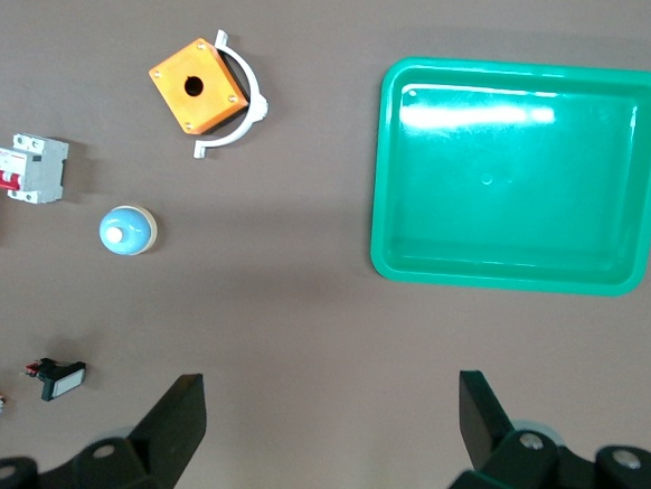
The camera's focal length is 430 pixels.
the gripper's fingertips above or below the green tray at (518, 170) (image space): below
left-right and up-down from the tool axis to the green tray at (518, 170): right: 207 mm, up: 80 mm
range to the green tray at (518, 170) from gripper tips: 434 mm
